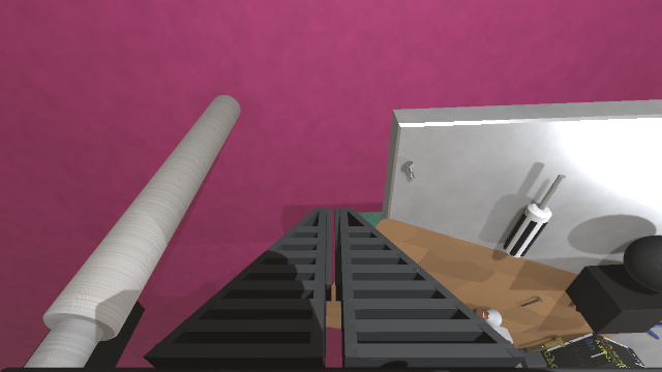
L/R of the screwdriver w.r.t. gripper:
Right.
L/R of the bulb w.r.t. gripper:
Right.
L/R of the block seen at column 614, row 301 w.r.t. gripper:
Right.
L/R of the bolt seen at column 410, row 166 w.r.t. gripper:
Right.
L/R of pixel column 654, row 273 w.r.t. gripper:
Right.
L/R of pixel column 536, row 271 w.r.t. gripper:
Right.
